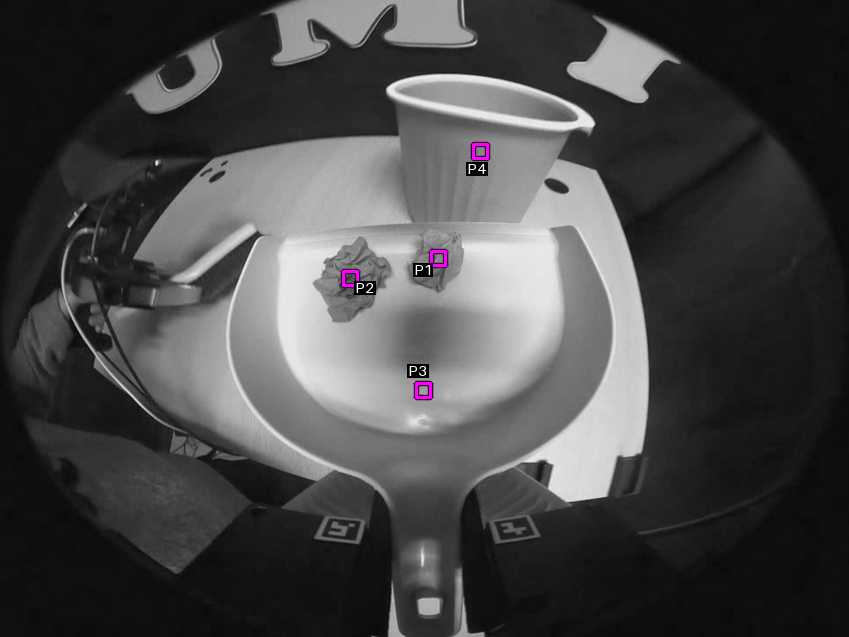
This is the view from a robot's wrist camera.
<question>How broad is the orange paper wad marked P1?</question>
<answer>0.030 meters</answer>
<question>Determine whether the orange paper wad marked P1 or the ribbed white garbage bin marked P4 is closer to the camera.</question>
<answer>the orange paper wad</answer>
